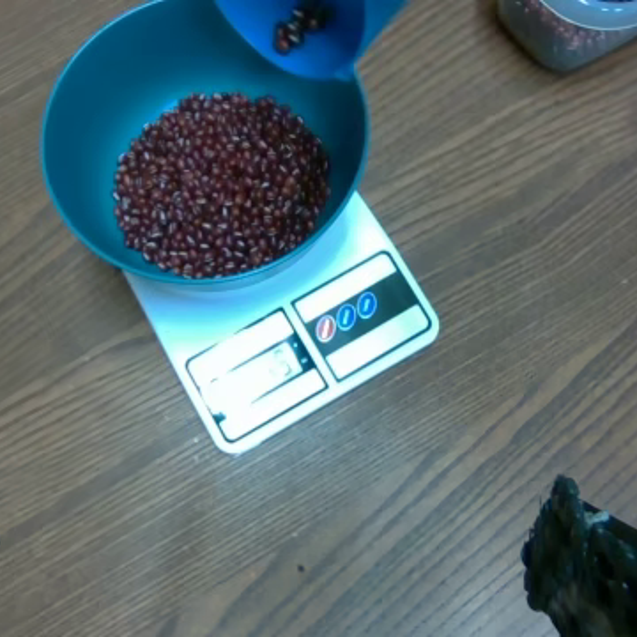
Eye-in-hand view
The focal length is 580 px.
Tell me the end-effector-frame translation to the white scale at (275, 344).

Right 0.2 cm, then down 9.1 cm, then forward 23.1 cm.

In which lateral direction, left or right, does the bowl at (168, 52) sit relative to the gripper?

Left.

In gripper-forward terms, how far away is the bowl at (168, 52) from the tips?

29.9 cm.

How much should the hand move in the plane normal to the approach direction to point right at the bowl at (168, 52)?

Left 6.0 cm, then up 6.6 cm.

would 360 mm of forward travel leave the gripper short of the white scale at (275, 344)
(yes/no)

No.

